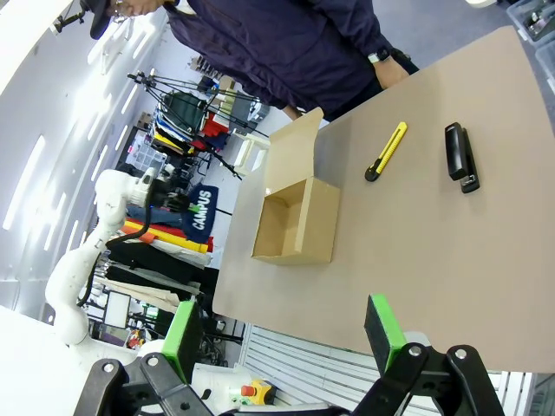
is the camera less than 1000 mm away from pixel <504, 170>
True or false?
True.
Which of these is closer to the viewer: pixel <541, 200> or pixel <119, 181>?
Pixel <541, 200>.
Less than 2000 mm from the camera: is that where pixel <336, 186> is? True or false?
True.
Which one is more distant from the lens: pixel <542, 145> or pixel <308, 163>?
Pixel <308, 163>.
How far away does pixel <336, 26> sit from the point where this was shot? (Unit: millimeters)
~678 mm.
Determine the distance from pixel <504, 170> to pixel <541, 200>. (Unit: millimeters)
~84 mm.
